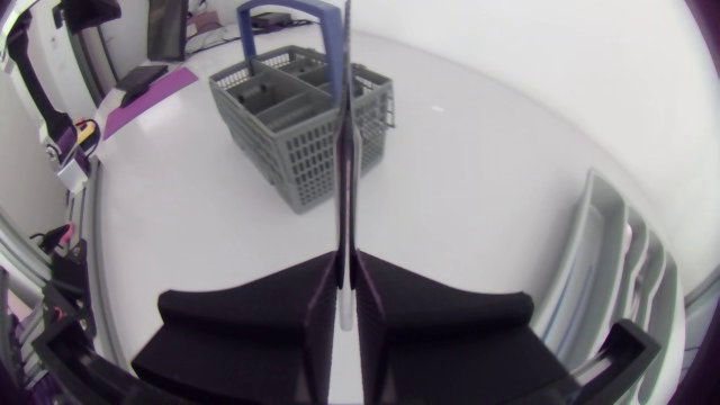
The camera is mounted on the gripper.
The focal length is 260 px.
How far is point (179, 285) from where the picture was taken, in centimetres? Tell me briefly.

22.9 centimeters, roughly.

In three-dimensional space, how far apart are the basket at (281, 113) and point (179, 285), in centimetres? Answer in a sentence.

It comes to 22.6 centimeters.

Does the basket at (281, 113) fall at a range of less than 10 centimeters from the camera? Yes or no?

no

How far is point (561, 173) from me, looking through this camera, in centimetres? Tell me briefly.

Looks like 32.6 centimeters.

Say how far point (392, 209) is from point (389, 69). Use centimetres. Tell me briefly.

Just about 40.9 centimeters.

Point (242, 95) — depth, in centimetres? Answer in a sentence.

It's about 30.4 centimeters away.

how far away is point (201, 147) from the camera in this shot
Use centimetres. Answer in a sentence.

It's 38.5 centimeters away.

